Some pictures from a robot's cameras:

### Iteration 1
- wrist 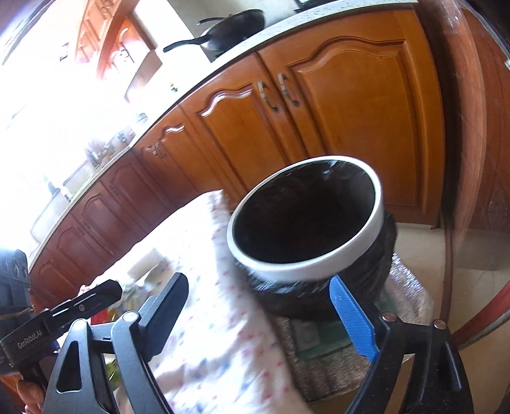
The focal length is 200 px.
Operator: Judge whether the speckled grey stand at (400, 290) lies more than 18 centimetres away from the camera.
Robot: Yes

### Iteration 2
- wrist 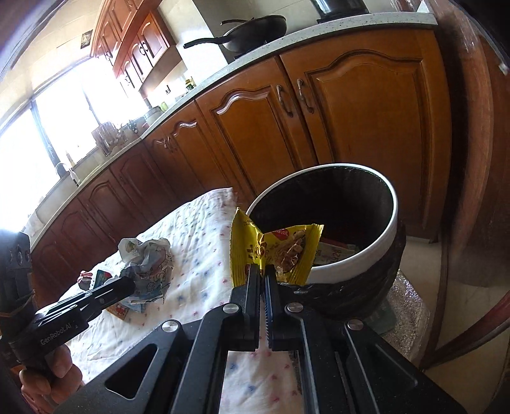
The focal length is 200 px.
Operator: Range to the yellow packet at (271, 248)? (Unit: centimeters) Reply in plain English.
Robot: 12.6 centimetres.
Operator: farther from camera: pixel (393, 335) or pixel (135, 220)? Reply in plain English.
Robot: That would be pixel (135, 220).
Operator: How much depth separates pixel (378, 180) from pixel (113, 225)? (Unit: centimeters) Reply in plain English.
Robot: Roughly 109.8 centimetres.
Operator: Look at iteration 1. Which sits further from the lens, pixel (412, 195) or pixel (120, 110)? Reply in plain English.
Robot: Pixel (120, 110) sits farther back.

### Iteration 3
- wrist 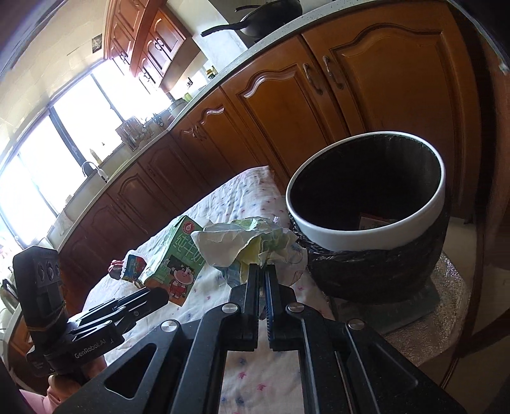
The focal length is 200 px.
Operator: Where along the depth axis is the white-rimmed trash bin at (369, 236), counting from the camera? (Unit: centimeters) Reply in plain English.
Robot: 14.9 centimetres or so.
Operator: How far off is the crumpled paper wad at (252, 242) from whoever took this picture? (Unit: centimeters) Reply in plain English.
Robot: Roughly 13.2 centimetres from the viewpoint.
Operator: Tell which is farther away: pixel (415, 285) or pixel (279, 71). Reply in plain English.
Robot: It's pixel (279, 71).
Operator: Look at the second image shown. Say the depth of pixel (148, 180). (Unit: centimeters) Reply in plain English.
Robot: Looks like 150.9 centimetres.
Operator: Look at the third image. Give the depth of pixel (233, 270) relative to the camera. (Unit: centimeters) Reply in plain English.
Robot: Pixel (233, 270) sits about 13.6 centimetres away.
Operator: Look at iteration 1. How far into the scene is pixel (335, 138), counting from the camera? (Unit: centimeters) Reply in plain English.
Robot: About 59.2 centimetres from the camera.
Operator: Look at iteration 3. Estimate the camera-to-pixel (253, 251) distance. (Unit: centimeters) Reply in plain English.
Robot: Maybe 13.0 centimetres.
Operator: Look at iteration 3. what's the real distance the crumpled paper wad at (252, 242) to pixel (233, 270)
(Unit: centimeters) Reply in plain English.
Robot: About 2.4 centimetres apart.
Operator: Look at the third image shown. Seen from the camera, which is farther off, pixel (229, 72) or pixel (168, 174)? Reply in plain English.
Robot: That would be pixel (168, 174).
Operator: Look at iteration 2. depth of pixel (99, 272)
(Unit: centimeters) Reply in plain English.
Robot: Roughly 28.4 centimetres.
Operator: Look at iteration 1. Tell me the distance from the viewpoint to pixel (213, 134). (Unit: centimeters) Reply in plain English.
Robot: Around 86.7 centimetres.
